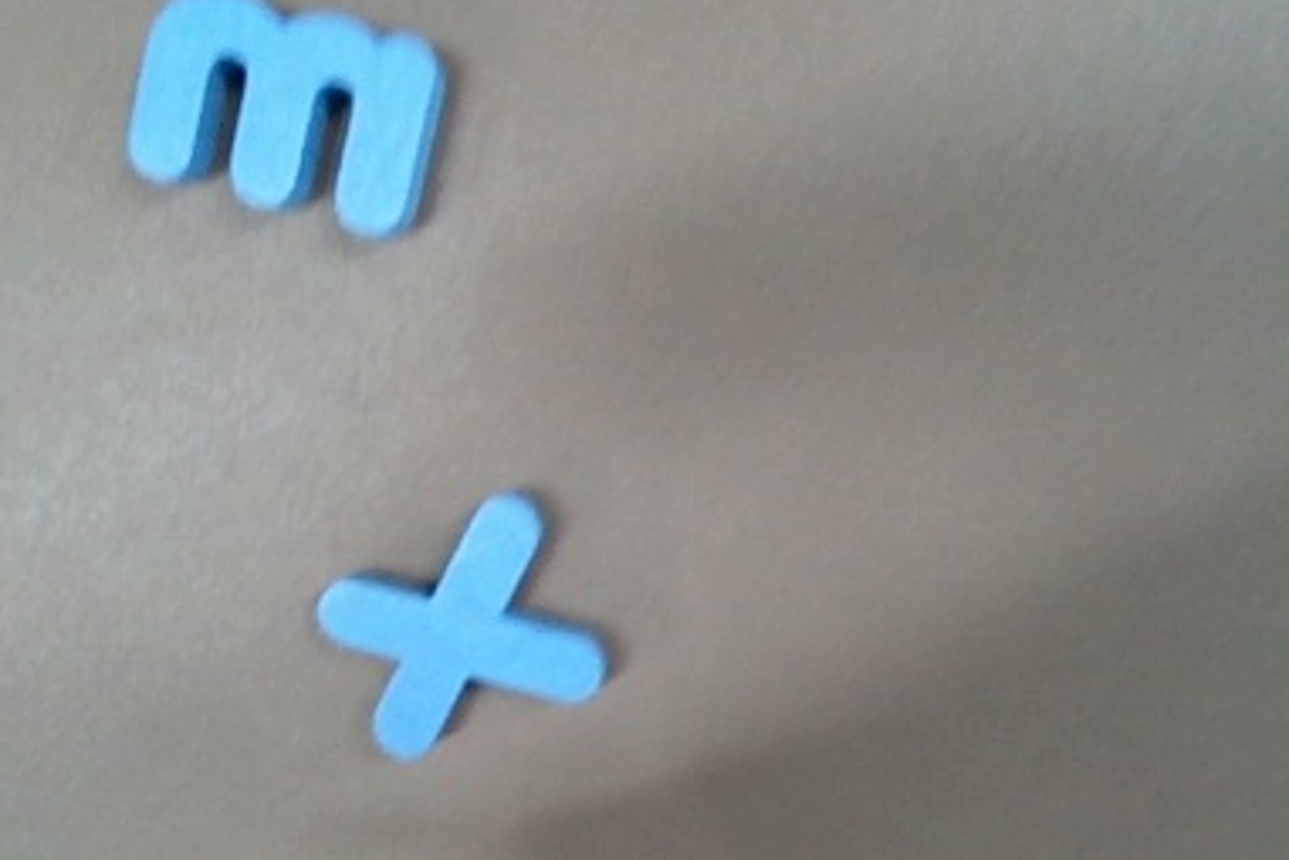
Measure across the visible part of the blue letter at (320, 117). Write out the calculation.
Physical size ~ 3.8 cm
Edges: (143, 71), (431, 147)
Size in the image = sqrt((431 - 143)**2 + (147 - 71)**2) = 298 px
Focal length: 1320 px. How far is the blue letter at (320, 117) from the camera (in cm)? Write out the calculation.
Distance = focal length * physical size / size in the image = 1320 * 3.8 / 298 = 16.8 cm
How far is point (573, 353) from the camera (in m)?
0.17
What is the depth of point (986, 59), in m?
0.17
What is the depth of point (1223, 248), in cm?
16.7
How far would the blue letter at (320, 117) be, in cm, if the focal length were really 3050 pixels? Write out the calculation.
Distance = focal length * physical size / size in the image = 3050 * 3.8 / 298 = 38.9 cm
